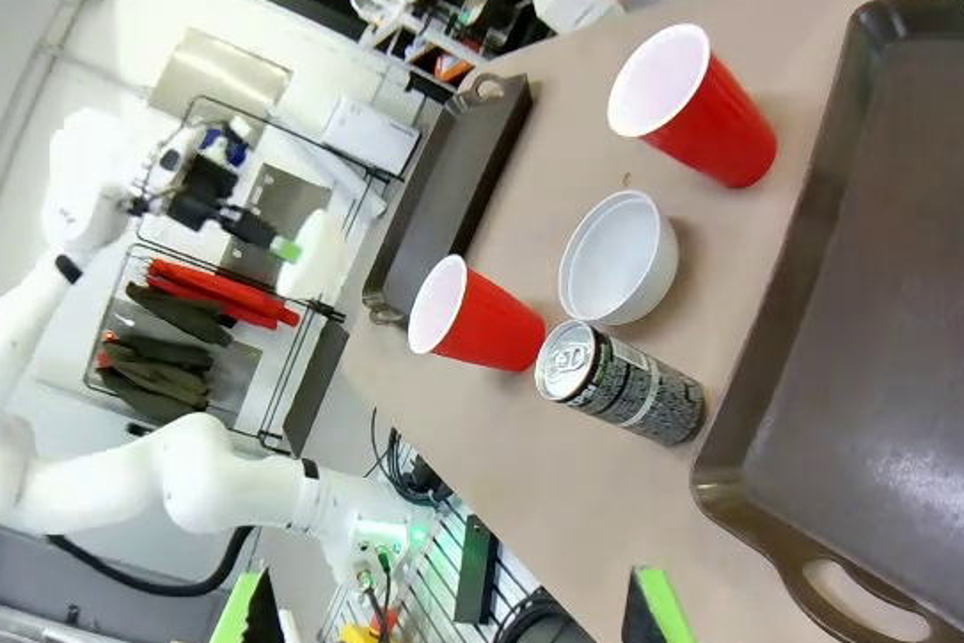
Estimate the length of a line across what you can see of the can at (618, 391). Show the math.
True span ~ 4.9 cm
Edge pixels: (607, 422), (635, 349)
Apparent span = sqrt((635 - 607)**2 + (422 - 349)**2) = 78 px
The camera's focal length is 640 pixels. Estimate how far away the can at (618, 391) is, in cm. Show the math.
Distance = focal length * true span / apparent span = 640 * 4.9 / 78 = 40.2 cm
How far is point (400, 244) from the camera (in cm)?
104.2
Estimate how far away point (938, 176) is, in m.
0.286
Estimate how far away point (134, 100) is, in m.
3.722
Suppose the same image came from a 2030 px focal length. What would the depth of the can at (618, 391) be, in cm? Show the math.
Distance = focal length * true span / apparent span = 2030 * 4.9 / 78 = 127.5 cm
